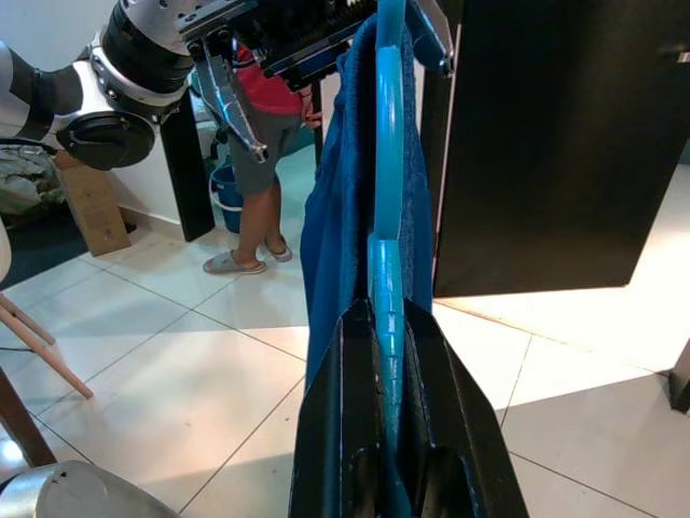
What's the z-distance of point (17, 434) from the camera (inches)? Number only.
34.9
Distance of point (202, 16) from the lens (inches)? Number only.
8.2
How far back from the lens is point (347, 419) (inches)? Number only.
2.5
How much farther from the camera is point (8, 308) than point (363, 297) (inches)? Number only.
43.9
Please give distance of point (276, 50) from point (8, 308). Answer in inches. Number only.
54.5
